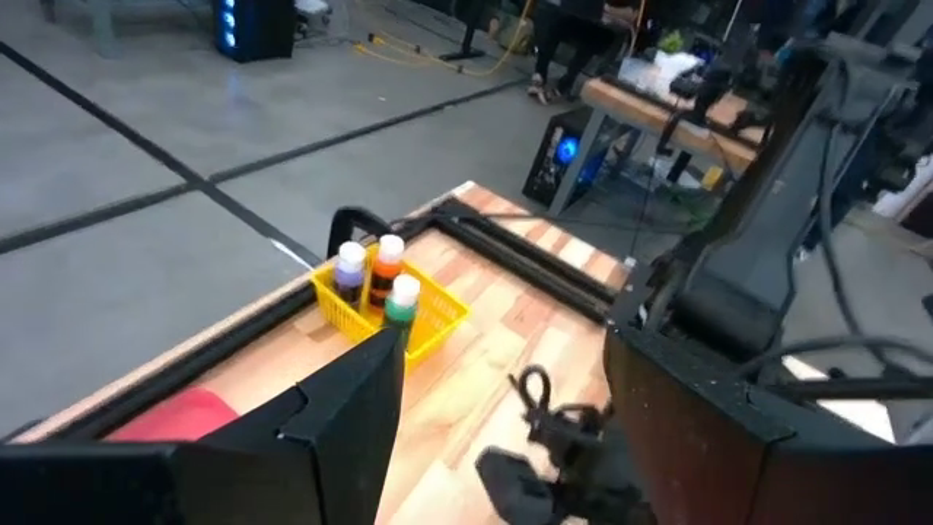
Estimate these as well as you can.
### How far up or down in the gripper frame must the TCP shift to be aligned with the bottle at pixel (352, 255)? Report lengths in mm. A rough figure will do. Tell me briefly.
Shift 104 millimetres down.

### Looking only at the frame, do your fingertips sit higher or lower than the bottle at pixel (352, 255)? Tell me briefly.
The fingertips are lower in the frame.

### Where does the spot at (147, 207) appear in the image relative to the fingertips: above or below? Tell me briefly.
In the image, the spot at (147, 207) is above the fingertips.

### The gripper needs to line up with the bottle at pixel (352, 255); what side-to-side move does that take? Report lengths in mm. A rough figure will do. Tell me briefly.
It comes to 136 millimetres left.

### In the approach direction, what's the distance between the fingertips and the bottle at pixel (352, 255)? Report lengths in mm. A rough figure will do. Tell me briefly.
About 377 millimetres, forward only.

